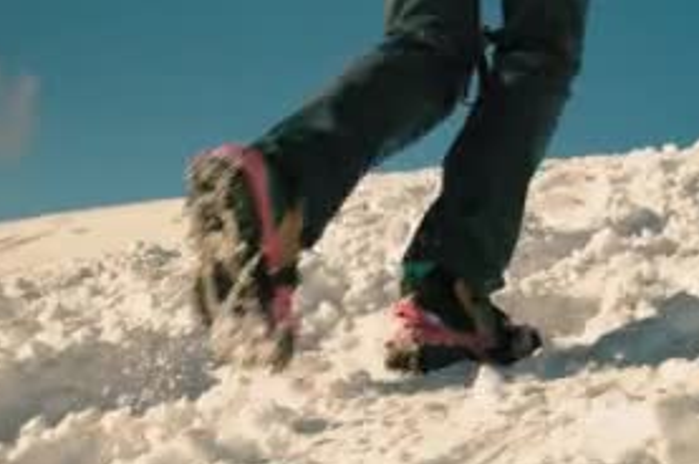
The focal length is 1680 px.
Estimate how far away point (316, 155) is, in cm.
216.5
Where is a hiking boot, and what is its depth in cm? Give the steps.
Location: (243, 255)
Opposite edges: (228, 145), (258, 364)
Apparent span = sqrt((258 - 228)^2 + (364 - 145)^2) = 221 px
Real span: about 28.1 cm
Distance from the camera = focal length * real span / apparent span = 1680 * 28.1 / 221 = 213.6 cm
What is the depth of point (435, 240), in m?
2.43
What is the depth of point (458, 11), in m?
2.41
